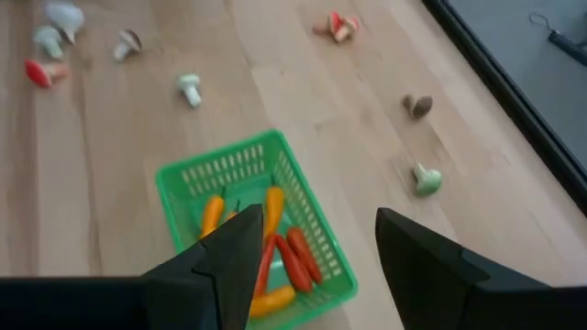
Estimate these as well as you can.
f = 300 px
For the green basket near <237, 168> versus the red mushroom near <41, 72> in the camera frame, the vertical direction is down.
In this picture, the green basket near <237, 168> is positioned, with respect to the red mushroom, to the right.
